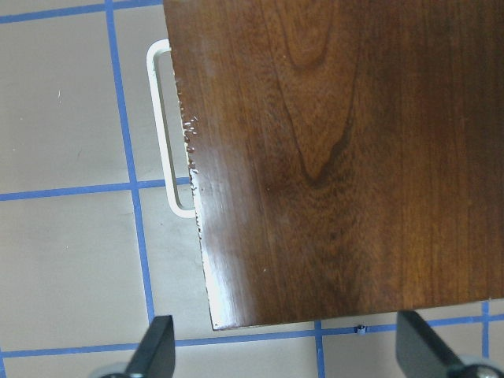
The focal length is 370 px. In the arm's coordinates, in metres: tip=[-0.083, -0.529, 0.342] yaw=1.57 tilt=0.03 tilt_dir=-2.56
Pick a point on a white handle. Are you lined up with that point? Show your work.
White handle: at (161, 46)
Spot straight below the gripper: (273, 244)
Gap right in the picture ≈ -0.097 m
Gap up in the picture ≈ 0.174 m
Picture right, in the arm's axes = (cos(yaw), sin(yaw)) = (cos(1.57), sin(1.57)) = (0.001, 1.000)
Picture up, in the arm's axes = (-sin(yaw), cos(yaw)) = (-1.000, 0.001)
Move = gap right · picture right + gap up · picture up = -0.097 · (0.001, 1.000) + 0.174 · (-1.000, 0.001) = (-0.174, -0.097) m
New position = tip + move = (-0.083, -0.529) + (-0.174, -0.097) = (-0.257, -0.626) m
Length of the move = √((-0.174)² + (-0.097)²) = 0.199 m
Lined up (within 0.02 m)? 0.199 ≥ 0.02, so no
